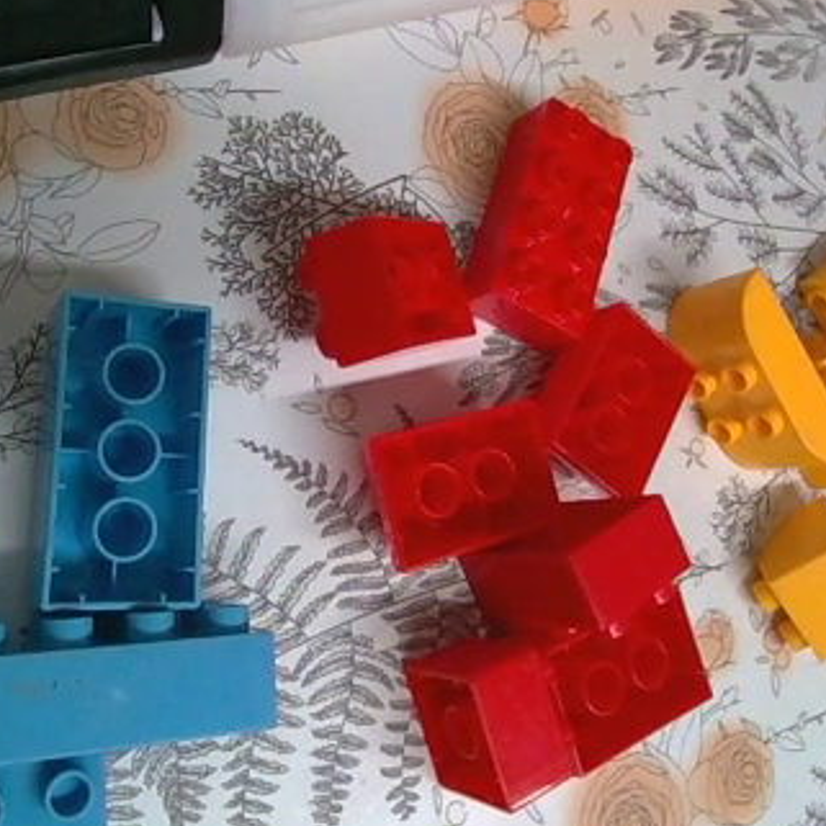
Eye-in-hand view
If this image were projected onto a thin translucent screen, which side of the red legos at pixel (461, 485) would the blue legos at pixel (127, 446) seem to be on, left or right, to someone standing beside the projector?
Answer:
left
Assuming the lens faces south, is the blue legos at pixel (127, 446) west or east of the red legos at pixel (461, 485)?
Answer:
east
